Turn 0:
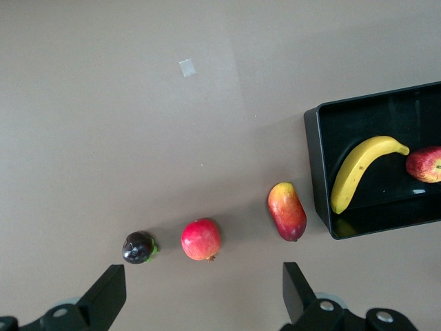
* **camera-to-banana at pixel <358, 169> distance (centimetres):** 51
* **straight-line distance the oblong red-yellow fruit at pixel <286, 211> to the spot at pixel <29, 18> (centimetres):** 60
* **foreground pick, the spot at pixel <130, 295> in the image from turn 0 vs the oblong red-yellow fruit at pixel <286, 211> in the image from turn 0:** oblong red-yellow fruit at pixel <286, 211> in the image from turn 0
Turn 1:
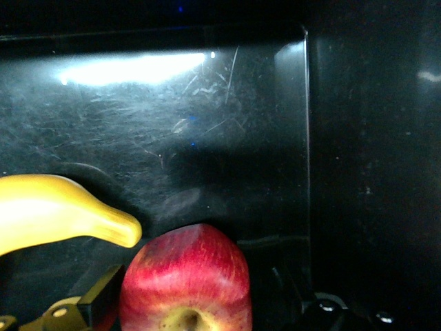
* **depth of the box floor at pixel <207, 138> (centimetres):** 17
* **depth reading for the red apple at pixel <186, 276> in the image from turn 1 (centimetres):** 12
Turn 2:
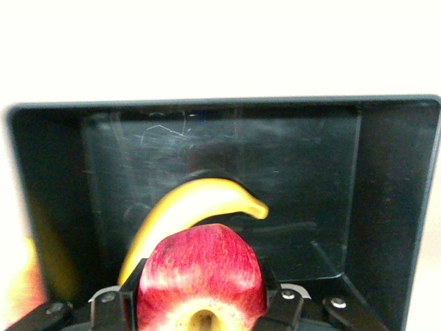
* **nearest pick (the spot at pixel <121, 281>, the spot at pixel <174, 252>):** spot at pixel <174, 252>
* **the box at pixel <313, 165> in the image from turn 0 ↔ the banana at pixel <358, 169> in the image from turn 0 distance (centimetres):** 9
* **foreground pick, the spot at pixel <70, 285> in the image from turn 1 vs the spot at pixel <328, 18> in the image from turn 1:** spot at pixel <328, 18> in the image from turn 1
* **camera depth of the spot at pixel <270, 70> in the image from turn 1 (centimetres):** 16
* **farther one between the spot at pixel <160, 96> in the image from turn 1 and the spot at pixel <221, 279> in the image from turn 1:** spot at pixel <160, 96> in the image from turn 1
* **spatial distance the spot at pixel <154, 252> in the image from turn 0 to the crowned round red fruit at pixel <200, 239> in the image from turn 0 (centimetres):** 12
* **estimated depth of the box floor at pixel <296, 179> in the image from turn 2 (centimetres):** 31
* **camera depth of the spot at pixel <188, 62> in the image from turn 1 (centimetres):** 16
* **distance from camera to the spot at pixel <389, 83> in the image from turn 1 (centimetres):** 10
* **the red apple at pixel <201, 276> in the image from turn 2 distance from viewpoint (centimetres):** 12
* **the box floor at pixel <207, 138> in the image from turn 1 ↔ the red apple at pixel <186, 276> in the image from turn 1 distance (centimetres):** 8
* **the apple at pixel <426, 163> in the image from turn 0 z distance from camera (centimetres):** 50
